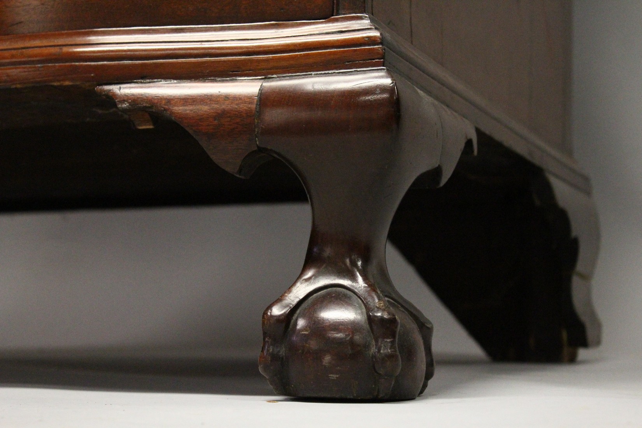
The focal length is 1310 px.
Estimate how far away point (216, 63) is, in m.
0.668
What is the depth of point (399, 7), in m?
0.701
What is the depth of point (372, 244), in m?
0.645
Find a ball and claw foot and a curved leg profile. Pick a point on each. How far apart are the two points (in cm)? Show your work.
Ball and claw foot: at (344, 349), depth ≈ 61.9 cm
Curved leg profile: at (347, 215), depth ≈ 64.4 cm
Gap across the image ≈ 6.4 cm
Depth gap = 64.4 - 61.9 = 2.5 cm
Straight-line distance = sqrt(gap across the image^2 + depth gap^2) = sqrt(6.4^2 + 2.5^2) = 6.9 cm
